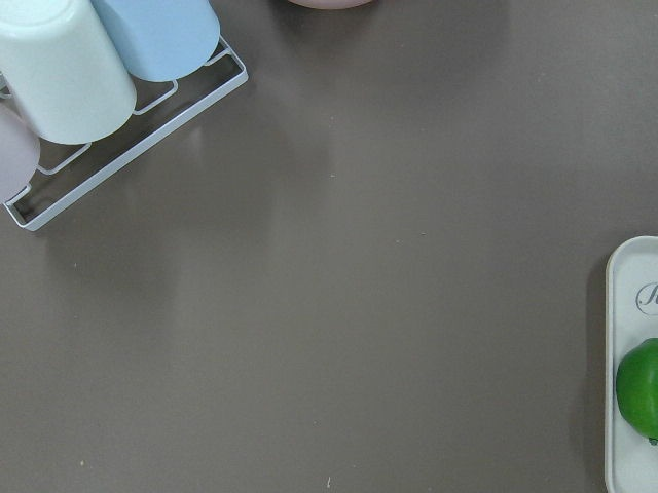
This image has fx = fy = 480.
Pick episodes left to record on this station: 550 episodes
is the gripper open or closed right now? Can't tell, no part of the gripper is in view.
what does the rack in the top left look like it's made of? white-coated metal
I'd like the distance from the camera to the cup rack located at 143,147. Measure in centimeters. ~40.5 cm
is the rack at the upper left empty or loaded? It's loaded, with pastel cups on it.
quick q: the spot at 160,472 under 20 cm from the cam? No
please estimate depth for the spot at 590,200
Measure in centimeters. ~40.5 cm
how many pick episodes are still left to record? 550 episodes
